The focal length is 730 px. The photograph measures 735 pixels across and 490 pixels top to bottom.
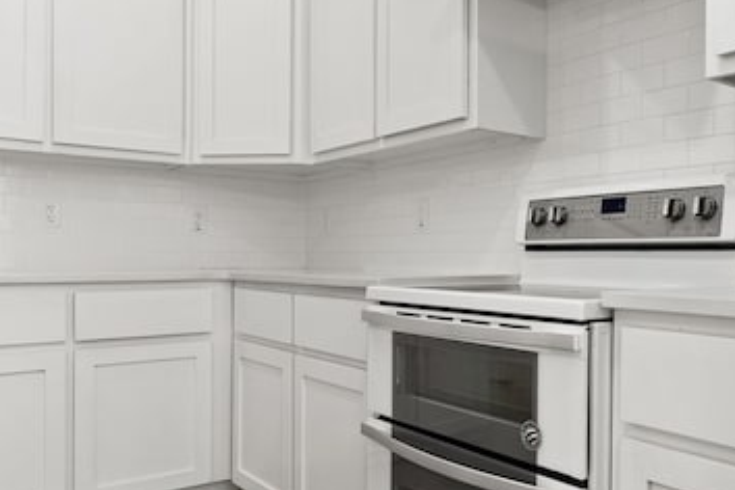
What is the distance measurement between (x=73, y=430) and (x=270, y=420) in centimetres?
72

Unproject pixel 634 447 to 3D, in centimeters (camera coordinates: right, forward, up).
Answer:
(49, 128, -37)

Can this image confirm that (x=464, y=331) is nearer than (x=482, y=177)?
Yes

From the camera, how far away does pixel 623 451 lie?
4.27ft

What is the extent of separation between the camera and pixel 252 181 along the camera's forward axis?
3.88 m

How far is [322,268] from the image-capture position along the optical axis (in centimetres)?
378

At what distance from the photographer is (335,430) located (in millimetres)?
2372

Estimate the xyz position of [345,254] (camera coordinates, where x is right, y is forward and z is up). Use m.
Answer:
(-0.09, 3.59, -0.05)

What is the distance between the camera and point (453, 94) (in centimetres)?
234

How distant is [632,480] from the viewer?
128 cm

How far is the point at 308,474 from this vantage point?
98.9 inches

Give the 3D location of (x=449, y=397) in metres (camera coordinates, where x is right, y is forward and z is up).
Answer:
(0.19, 1.70, -0.36)

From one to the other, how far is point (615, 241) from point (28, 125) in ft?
7.69

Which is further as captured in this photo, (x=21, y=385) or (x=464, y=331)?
(x=21, y=385)

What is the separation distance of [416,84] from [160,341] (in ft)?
4.78

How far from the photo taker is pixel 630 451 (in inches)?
50.6

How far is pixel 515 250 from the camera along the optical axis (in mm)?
2516

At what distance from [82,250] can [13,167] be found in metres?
0.43

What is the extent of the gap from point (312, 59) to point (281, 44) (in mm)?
183

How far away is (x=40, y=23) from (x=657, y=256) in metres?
2.55

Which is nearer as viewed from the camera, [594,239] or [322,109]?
[594,239]

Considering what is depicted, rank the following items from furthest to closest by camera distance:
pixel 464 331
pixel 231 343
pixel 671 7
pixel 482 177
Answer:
pixel 231 343
pixel 482 177
pixel 671 7
pixel 464 331

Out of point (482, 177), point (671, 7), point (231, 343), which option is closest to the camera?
point (671, 7)
